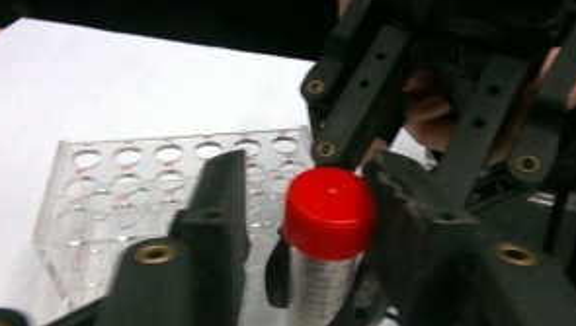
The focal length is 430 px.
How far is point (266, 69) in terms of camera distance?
471mm

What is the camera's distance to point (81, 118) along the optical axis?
0.386 meters

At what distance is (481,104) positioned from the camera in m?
0.117

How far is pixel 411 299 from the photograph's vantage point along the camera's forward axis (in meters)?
0.071

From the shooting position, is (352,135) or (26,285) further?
(26,285)

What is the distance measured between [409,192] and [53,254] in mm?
190

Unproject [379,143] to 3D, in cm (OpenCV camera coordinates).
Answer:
(3.3, -0.7, 15.5)

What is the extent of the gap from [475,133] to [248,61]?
1.293ft

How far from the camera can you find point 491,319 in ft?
0.190

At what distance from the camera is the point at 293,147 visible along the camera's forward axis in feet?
0.894

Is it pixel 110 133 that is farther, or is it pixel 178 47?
pixel 178 47

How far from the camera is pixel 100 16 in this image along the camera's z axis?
1167 mm

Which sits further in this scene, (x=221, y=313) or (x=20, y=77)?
(x=20, y=77)

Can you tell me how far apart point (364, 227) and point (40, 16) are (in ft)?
4.749

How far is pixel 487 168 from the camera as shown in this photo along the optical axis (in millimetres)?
114

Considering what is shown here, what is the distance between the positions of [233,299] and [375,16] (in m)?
0.102

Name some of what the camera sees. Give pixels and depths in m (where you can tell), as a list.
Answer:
- red screw cap (329,213): 0.092 m
- clear plastic rack (149,192)

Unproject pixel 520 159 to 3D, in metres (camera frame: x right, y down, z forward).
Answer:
(0.059, -0.001, 0.110)
